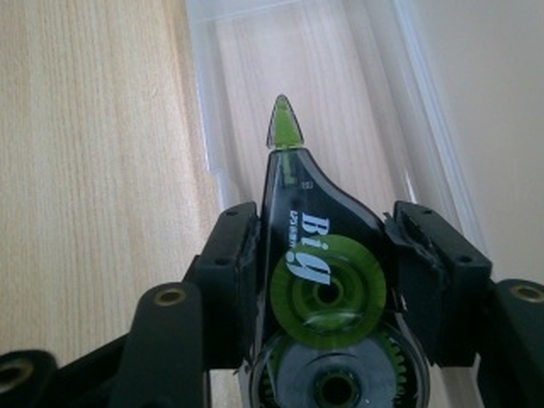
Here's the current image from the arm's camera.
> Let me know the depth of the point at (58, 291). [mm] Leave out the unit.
137
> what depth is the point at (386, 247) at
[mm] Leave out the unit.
86
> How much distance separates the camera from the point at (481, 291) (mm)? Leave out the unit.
66
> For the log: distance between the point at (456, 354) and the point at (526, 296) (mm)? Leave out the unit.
17
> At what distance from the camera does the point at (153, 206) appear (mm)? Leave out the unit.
140
